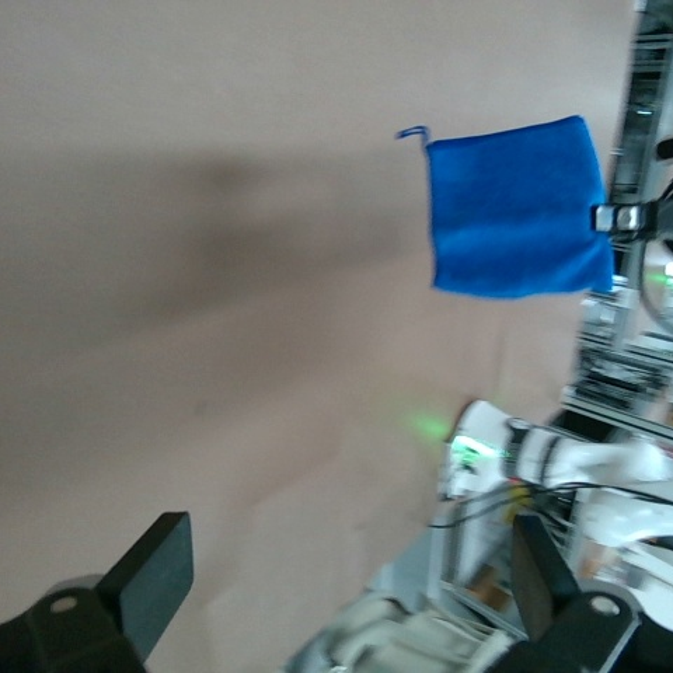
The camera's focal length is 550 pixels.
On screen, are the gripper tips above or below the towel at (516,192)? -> Below.
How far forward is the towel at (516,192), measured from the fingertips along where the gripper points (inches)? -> 12.2 in.
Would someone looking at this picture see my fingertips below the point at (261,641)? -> No.
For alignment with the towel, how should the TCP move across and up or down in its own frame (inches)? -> 4.7 in right / 6.4 in up.
